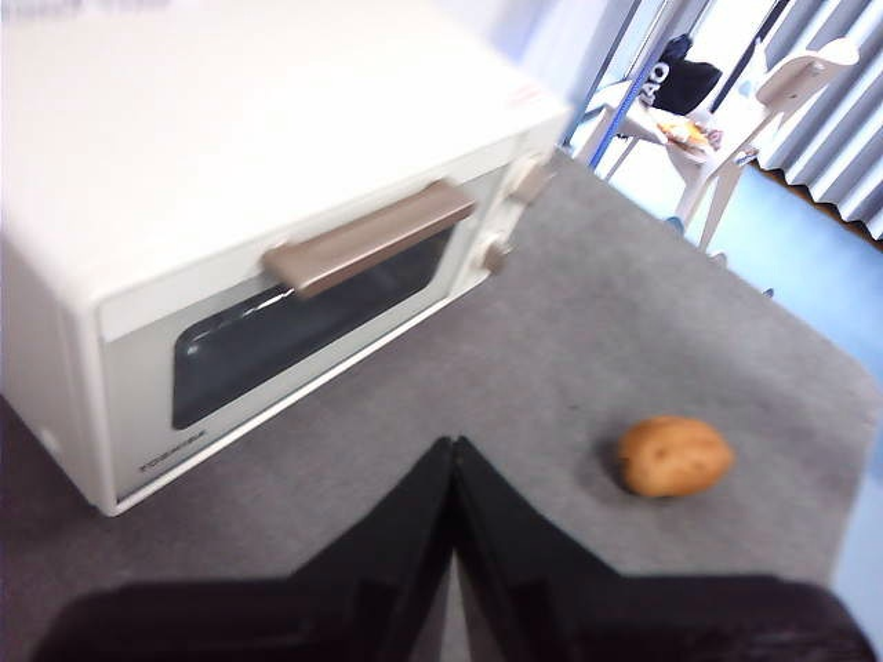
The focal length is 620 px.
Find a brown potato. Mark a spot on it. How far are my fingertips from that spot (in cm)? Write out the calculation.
Where the fingertips would meet: at (456, 482), depth ≈ 12.3 cm
Brown potato: at (672, 455), depth ≈ 47.8 cm
Ahead = object depth - fingertip depth = 47.8 - 12.3 = 35.5 cm
Right of the fingertips ≈ 16.7 cm
Down from the fingertips ≈ 6.5 cm
Distance = √(ahead² + right² + down²) = √(35.5² + 16.7² + 6.5²) = 39.8 cm
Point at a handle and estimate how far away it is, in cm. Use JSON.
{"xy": [313, 265], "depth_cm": 29.1}
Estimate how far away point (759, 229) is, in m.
2.653
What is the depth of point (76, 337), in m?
0.241
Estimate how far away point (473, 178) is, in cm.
41.3
